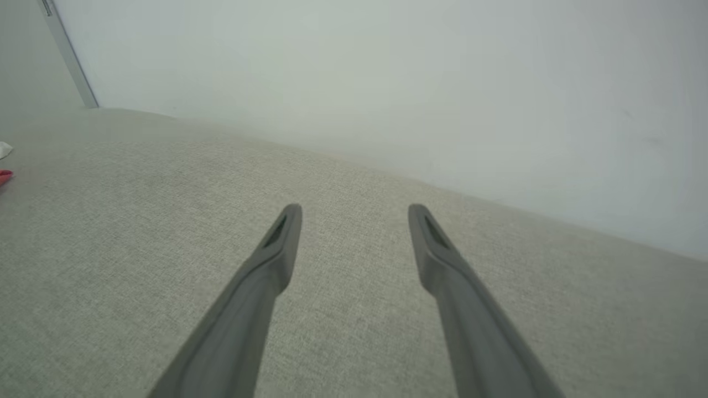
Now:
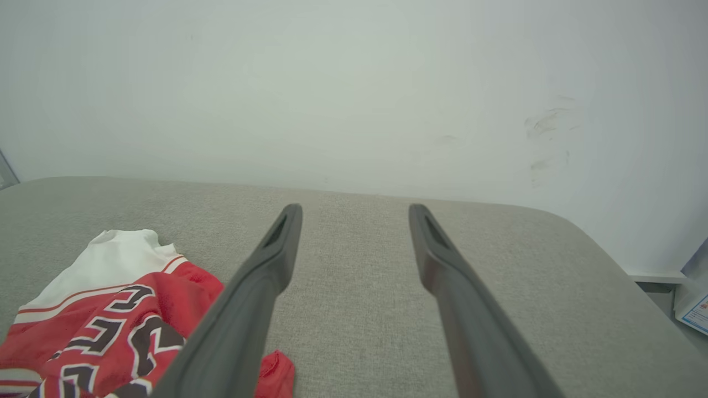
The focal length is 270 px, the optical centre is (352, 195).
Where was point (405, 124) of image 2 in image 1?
[585, 105]
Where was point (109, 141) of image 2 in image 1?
[183, 74]
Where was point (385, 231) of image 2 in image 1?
[574, 298]
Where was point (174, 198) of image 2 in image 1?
[238, 161]
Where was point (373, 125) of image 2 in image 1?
[530, 98]
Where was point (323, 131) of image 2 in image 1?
[448, 96]
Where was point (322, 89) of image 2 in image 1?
[465, 32]
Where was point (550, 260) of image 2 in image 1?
out of view
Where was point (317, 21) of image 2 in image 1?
out of view
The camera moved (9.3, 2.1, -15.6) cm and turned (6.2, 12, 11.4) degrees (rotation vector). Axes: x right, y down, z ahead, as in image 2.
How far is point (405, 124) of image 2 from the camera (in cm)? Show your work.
Match in image 1: (585, 105)
Lens distortion: too large to triangulate
Depth by eye ≈ 57.5 cm
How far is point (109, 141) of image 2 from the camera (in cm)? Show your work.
Match in image 1: (183, 74)
Lens distortion: too large to triangulate
Depth by eye ≈ 66.5 cm
